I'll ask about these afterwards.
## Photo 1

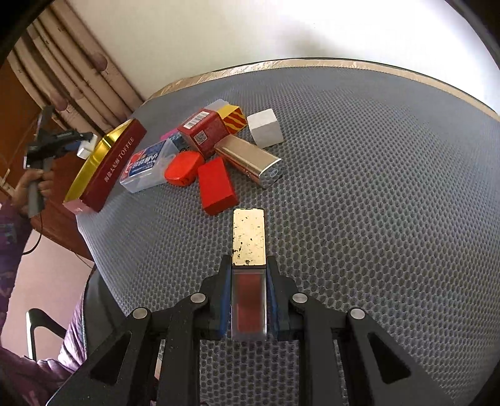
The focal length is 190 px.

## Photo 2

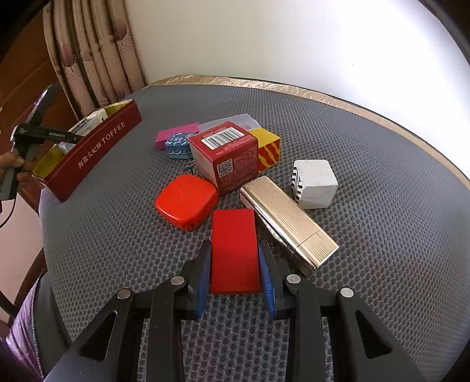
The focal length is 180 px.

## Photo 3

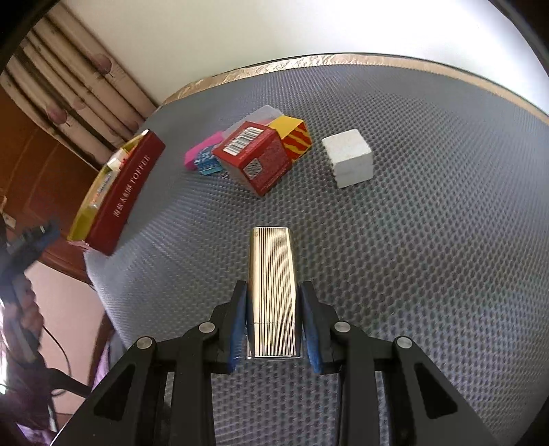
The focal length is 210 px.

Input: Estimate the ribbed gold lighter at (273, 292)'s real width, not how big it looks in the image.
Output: 0.026 metres
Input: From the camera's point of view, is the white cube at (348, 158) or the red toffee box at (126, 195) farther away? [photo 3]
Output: The red toffee box
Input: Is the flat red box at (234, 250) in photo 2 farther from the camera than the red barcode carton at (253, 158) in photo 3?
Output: No
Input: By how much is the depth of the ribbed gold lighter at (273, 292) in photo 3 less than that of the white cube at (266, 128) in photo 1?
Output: 0.094 metres
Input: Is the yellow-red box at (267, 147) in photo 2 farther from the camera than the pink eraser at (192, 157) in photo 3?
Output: No
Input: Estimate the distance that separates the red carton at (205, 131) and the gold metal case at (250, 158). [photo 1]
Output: 0.079 metres
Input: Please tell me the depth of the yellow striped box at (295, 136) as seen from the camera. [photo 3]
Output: 0.183 metres
